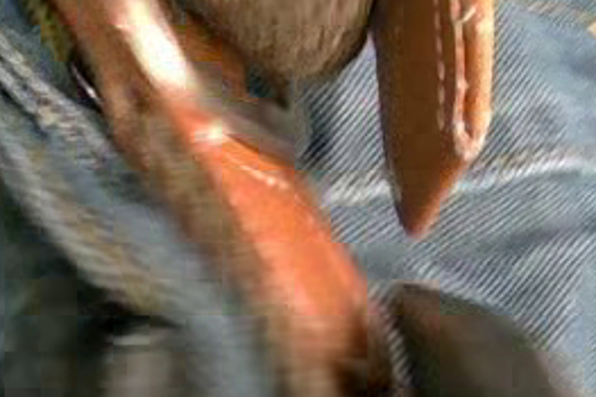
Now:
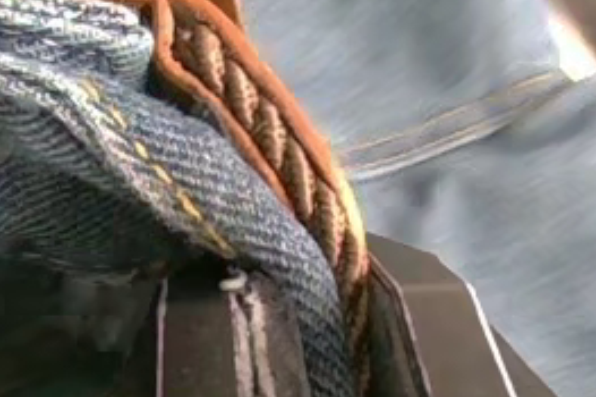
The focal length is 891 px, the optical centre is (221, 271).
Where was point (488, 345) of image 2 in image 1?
on the gripper
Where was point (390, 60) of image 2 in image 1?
out of view
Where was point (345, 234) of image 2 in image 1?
moved
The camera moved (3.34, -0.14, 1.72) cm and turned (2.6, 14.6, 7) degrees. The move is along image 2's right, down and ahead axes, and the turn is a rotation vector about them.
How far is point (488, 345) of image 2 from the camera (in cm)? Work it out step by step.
Match in image 1: it moves with the camera, so can't triangulate
Depth ~ 7.1 cm
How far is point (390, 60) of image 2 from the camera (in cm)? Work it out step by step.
Match in image 1: out of view, so can't triangulate
Depth ~ 22.0 cm
